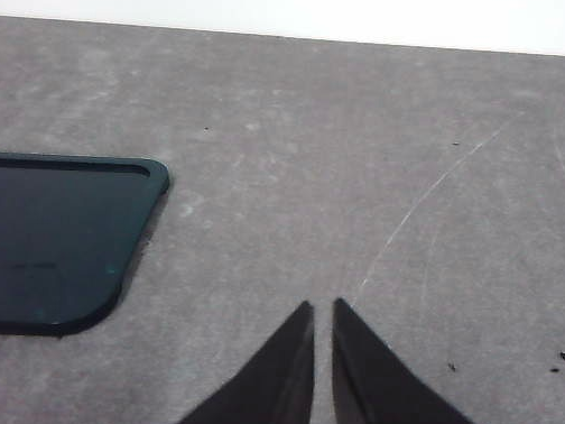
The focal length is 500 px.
distance from point (308, 88) to point (241, 287), in cm? -> 31.0 cm
Does the gap between the lens and point (494, 132) exceed 20 cm? -> Yes
Depth check: which is nearer the camera, point (20, 260) or point (290, 321)? -> Point (290, 321)
